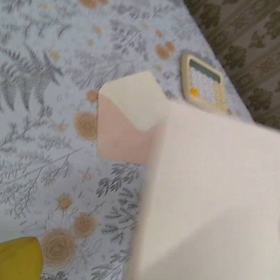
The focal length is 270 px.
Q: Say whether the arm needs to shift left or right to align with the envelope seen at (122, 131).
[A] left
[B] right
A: A
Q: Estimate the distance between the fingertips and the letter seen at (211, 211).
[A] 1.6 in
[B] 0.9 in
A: A
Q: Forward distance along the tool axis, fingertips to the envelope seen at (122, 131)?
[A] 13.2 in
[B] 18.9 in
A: A
